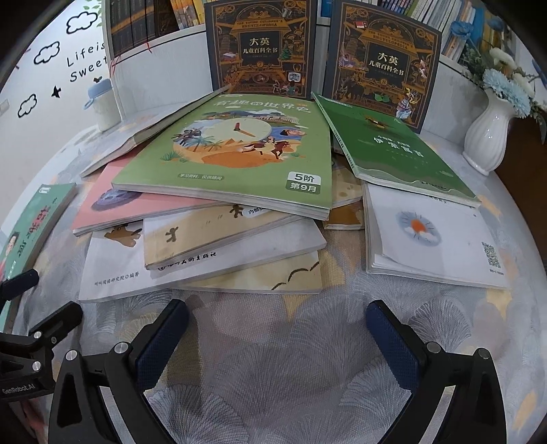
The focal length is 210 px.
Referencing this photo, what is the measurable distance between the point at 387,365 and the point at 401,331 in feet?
0.093

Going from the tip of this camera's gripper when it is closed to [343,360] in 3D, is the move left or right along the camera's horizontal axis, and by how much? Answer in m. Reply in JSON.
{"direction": "right", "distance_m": 0.032}

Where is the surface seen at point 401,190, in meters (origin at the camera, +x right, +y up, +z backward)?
(0.097, 0.040, -0.137)

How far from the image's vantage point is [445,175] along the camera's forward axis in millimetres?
160

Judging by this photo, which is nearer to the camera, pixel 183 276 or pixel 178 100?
pixel 183 276

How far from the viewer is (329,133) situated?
17.6cm

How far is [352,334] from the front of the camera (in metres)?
0.094

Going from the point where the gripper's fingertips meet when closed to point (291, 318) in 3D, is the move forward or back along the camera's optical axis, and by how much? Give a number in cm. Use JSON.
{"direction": "back", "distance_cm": 2.9}

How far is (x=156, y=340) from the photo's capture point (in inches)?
2.73

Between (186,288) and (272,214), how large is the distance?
0.066 m

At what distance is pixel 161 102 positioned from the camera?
383 millimetres

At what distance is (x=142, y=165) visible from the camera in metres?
0.137

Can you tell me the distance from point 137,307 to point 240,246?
0.074m

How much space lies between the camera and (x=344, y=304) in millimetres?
103

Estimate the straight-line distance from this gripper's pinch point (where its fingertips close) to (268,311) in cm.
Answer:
2.7

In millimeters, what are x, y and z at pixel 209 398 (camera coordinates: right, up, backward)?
(-31, -74, -76)

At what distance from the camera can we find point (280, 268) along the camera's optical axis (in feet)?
0.377

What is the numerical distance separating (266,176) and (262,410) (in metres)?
0.130

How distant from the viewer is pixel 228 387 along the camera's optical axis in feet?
0.262

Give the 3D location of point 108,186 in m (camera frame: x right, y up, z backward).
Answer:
(-0.148, 0.049, -0.138)

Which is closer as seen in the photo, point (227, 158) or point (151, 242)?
point (151, 242)

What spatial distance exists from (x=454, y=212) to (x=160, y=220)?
22.9 centimetres

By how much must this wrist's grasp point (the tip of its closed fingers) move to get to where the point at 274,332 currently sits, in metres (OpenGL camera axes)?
(-0.002, -0.008, 0.033)

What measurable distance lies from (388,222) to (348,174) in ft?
0.188

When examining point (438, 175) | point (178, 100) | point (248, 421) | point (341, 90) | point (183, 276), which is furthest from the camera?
point (178, 100)

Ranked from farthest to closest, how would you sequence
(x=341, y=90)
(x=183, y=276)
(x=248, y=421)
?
(x=341, y=90) → (x=183, y=276) → (x=248, y=421)

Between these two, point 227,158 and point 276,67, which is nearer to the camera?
point 227,158
